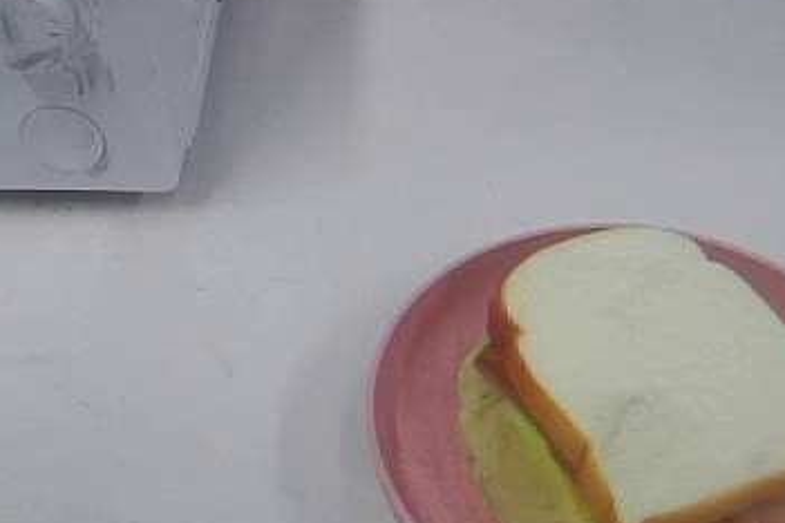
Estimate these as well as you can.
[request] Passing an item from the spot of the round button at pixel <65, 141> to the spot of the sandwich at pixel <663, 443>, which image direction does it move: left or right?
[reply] right
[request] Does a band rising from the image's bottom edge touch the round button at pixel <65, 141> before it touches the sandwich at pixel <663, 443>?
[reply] no
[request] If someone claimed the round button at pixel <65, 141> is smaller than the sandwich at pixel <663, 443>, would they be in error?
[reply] no
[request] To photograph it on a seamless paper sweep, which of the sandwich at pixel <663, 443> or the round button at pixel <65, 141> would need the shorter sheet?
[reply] the round button
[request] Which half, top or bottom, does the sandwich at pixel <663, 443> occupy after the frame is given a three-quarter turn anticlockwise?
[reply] bottom
